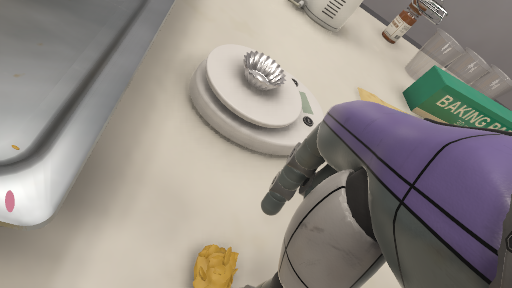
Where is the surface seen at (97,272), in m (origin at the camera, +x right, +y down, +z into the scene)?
(-0.097, 0.079, 0.187)

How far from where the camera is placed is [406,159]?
0.072 meters

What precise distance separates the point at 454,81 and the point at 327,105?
300mm

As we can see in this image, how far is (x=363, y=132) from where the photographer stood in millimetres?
97

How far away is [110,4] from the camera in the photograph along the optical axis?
0.256 meters

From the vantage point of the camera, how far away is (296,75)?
17.59 inches

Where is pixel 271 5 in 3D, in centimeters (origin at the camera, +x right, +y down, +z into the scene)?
(2.8, -24.8, 54.8)

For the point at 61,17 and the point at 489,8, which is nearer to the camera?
the point at 61,17

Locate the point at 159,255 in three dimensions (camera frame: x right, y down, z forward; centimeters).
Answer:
(-6.7, 7.7, 21.1)

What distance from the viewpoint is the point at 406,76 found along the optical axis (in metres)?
0.688

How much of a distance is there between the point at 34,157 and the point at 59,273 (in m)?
0.078

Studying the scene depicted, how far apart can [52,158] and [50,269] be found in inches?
2.98

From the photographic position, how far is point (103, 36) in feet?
0.759

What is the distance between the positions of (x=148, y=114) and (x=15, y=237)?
0.134 meters

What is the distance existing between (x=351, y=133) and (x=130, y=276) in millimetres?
169

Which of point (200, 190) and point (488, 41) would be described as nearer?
point (200, 190)

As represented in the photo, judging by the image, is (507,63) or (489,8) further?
(507,63)

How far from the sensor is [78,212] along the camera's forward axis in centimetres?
20.1

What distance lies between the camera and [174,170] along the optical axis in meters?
0.255

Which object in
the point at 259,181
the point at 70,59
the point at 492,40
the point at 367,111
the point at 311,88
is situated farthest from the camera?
the point at 492,40

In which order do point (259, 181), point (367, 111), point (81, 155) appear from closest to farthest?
point (367, 111) → point (81, 155) → point (259, 181)

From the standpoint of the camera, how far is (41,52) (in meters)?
0.197
